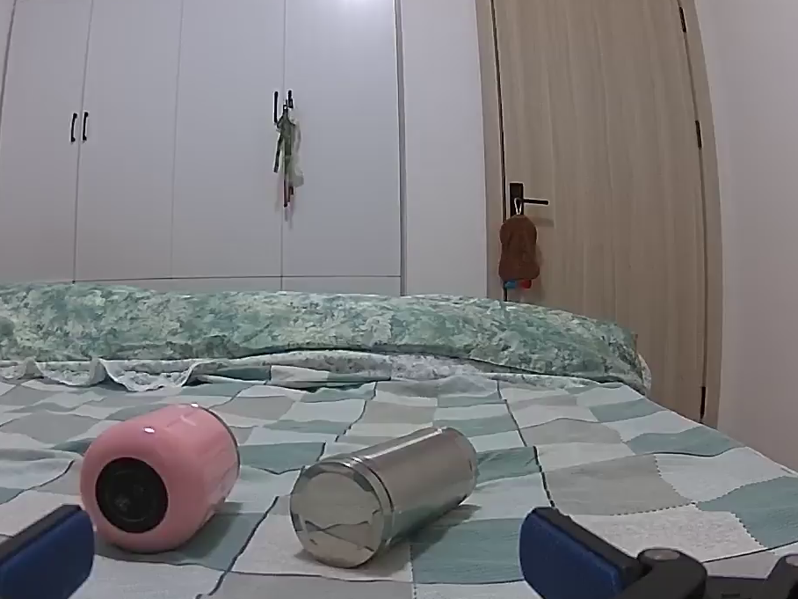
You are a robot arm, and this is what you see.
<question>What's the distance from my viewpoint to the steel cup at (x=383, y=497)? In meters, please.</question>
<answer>It's about 0.348 meters away.</answer>
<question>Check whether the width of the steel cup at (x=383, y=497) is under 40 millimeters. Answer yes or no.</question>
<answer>No</answer>
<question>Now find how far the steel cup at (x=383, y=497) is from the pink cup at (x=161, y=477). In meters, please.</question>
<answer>I'd say 0.125 meters.</answer>
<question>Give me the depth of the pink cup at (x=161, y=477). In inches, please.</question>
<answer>Around 14.2 inches.</answer>
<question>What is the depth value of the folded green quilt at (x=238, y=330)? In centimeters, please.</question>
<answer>Around 120.4 centimeters.</answer>
